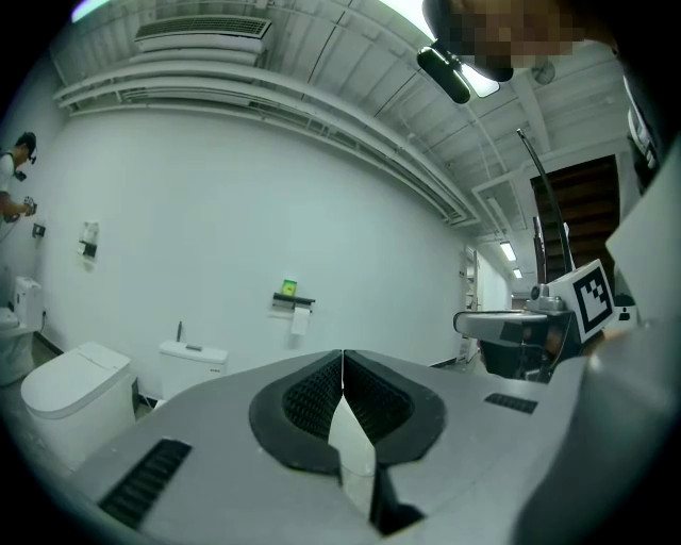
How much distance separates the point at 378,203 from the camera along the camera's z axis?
1625 mm

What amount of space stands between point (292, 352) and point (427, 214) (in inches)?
91.66

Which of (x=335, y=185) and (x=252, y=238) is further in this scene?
(x=335, y=185)

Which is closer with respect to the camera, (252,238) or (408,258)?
(252,238)

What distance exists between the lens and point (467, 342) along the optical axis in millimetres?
2357

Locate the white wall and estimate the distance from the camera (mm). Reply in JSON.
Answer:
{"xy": [213, 214], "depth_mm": 943}

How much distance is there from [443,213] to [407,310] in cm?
154.0

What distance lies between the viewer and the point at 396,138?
1.186 m

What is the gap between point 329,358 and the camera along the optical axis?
0.095 metres

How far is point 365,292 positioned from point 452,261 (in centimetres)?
179.8

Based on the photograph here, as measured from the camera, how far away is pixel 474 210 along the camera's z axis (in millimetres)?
1838

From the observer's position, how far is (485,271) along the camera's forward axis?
285.2 cm

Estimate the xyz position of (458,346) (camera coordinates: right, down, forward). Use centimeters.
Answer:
(200.4, 127.6, 224.6)

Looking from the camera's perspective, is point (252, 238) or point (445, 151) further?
point (445, 151)

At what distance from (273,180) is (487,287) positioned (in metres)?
4.362

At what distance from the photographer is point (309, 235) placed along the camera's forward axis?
1257mm

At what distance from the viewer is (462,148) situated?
131.1 centimetres

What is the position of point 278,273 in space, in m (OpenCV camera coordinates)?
(-0.458, 0.007, 1.131)
